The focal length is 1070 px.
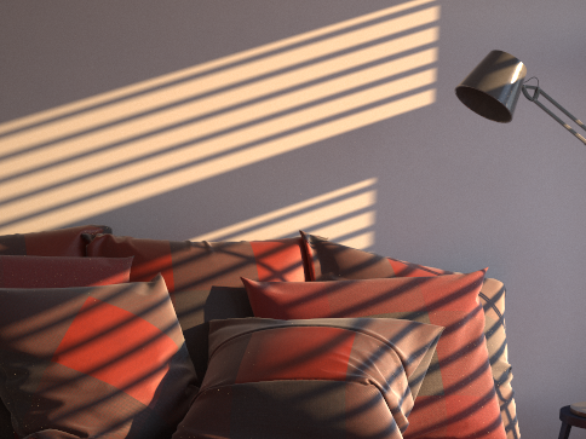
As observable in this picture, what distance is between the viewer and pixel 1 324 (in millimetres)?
2703

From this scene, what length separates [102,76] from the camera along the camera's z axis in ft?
11.5

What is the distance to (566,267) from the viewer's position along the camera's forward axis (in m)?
3.80

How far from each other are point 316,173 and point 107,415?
1.31m

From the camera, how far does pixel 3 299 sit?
9.01 feet

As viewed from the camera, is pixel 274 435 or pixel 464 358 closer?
pixel 274 435

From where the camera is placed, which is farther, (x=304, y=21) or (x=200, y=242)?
(x=304, y=21)

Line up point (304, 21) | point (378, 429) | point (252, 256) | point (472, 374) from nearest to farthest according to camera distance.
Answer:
point (378, 429) < point (472, 374) < point (252, 256) < point (304, 21)

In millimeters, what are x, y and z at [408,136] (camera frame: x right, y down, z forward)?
(398, -287, 3684)

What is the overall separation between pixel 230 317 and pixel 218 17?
1032 millimetres

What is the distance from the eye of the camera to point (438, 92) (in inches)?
146

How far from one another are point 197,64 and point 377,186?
0.72 meters

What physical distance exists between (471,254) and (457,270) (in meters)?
0.08

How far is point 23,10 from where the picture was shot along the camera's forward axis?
3.45 meters

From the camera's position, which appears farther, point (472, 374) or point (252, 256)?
point (252, 256)

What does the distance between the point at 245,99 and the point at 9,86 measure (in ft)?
2.41

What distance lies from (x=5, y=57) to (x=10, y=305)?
3.37ft

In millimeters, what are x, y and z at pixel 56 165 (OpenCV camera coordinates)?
(-744, -170, 3485)

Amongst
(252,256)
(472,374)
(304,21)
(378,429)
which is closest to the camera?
(378,429)

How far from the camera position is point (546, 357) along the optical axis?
3800 mm

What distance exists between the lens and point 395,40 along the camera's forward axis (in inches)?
144

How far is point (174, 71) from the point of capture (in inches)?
139

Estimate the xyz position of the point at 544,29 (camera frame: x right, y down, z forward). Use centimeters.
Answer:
(89, -67, 376)
